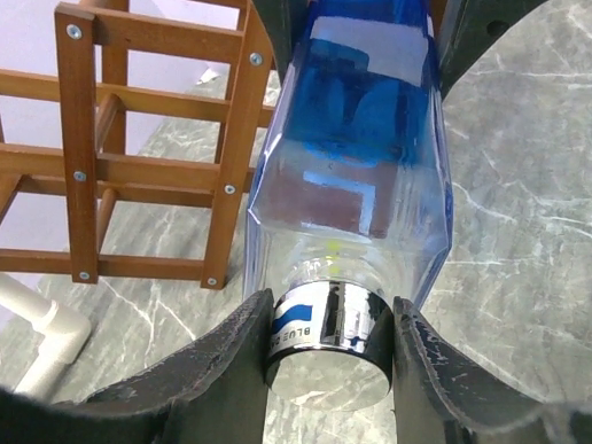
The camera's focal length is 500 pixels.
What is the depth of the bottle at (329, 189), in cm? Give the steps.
True span ~ 6.1 cm
Edges: (251, 189), (450, 189)
Apparent span = 450 - 251 = 199 px
Distance from the camera = focal length * true span / apparent span = 500 * 6.1 / 199 = 15.3 cm
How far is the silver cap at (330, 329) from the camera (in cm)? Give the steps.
True span ~ 3.4 cm
Edges: (326, 410), (333, 281)
Apparent span = sqrt((333 - 326)**2 + (410 - 281)**2) = 129 px
Distance from the camera = focal length * true span / apparent span = 500 * 3.4 / 129 = 13.2 cm
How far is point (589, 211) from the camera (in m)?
0.310
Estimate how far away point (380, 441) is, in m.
0.289
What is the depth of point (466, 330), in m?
0.303
